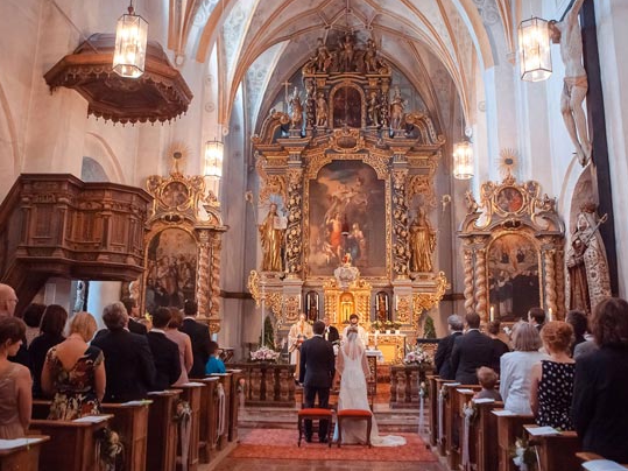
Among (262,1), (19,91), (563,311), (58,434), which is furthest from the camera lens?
(262,1)

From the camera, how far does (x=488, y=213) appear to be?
1337 centimetres

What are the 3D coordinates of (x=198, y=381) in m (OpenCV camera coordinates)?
(-1.24, 1.57, 6.78)

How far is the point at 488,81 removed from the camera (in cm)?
1445

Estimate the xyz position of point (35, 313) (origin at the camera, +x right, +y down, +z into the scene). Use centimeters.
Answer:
(-209, 58, 475)

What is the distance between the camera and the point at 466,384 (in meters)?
6.78

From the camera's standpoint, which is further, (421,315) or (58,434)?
(421,315)

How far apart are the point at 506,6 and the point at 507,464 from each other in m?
11.6

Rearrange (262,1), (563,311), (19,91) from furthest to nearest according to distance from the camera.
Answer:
1. (262,1)
2. (563,311)
3. (19,91)

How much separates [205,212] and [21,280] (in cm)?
694

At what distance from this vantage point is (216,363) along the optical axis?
828cm

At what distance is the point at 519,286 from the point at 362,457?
6.93 m

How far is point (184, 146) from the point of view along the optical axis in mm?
14479

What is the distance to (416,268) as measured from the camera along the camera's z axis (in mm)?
19180

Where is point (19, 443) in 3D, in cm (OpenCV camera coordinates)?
(-147, 104, 317)

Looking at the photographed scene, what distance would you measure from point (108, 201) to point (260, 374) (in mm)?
5315

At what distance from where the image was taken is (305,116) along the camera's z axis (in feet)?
68.7

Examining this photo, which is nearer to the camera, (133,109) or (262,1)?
(133,109)

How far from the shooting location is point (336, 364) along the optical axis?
351 inches

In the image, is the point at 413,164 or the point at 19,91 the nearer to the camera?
the point at 19,91

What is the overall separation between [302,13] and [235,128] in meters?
4.68

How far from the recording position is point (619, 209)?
8.53 meters

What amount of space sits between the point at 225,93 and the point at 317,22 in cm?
476
